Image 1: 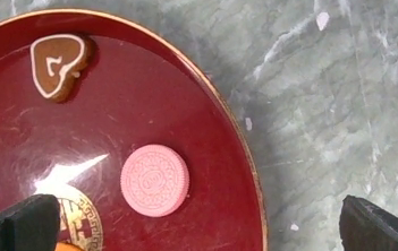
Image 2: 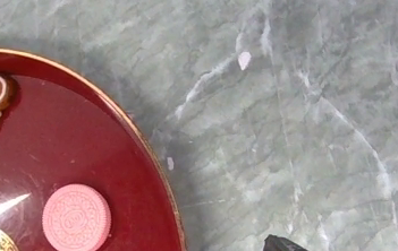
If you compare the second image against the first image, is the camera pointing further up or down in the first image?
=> Down.
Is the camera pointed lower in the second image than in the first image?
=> No.
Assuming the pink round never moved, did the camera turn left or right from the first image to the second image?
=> Right.
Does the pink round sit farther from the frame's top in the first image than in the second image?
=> No.
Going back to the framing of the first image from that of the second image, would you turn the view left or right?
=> Left.
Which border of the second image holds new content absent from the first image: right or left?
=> Right.
